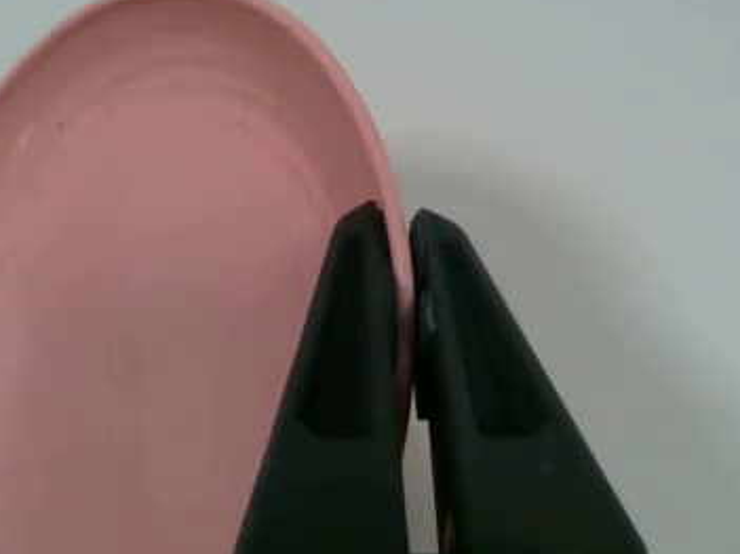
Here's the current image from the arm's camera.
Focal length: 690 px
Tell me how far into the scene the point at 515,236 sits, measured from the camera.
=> 221 millimeters
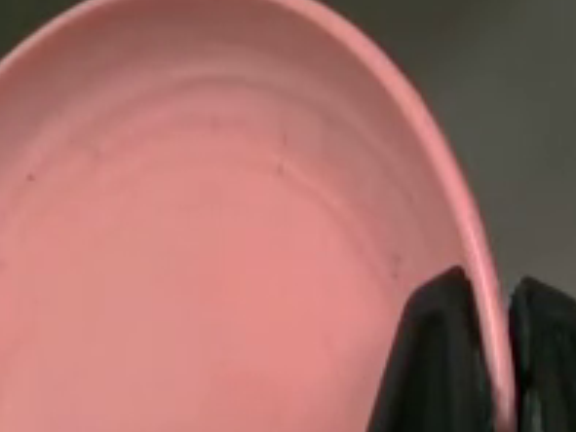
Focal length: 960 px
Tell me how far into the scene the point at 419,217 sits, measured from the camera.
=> 133 millimeters
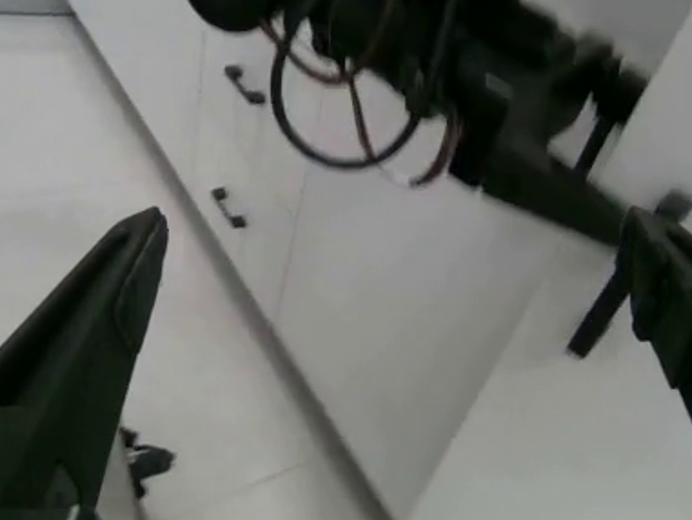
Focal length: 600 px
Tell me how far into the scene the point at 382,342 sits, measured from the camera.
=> 676 millimeters
